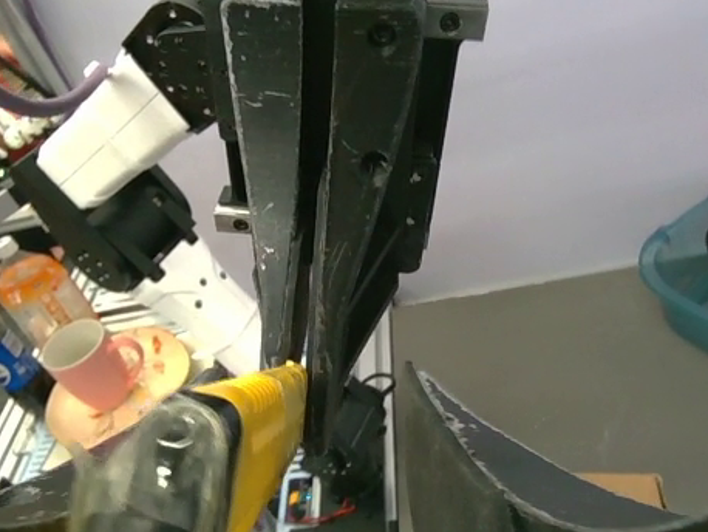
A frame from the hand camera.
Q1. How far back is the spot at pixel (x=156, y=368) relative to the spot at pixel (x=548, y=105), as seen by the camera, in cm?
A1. about 10.6 cm

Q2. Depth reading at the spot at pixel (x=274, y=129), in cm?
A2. about 16.4 cm

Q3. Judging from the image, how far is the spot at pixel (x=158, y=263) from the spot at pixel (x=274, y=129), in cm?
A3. about 34.5 cm

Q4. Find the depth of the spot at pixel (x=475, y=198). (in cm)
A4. about 77.6 cm

